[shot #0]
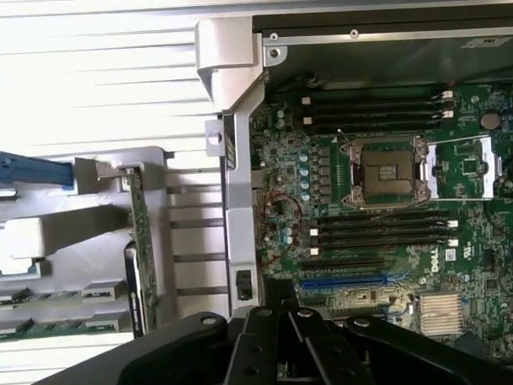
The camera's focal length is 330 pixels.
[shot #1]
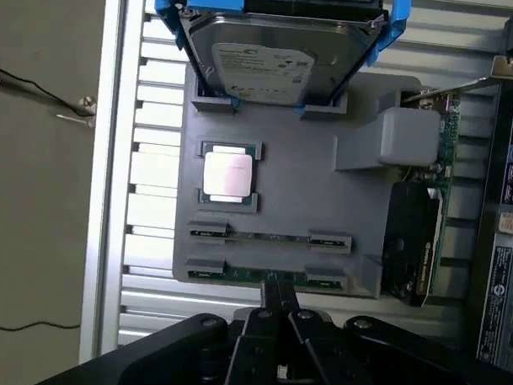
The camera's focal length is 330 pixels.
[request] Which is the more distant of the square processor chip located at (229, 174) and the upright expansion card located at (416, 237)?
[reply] The square processor chip.
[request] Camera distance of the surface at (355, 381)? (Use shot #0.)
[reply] 71 millimeters.
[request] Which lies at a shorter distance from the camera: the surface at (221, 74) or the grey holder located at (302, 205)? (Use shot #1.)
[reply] The surface at (221, 74).
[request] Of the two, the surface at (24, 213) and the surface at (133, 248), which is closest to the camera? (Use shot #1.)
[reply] The surface at (133, 248).
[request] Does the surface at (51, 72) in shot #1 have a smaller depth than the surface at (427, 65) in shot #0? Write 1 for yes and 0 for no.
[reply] 0
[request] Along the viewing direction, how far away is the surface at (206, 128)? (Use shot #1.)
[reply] 308 millimeters.
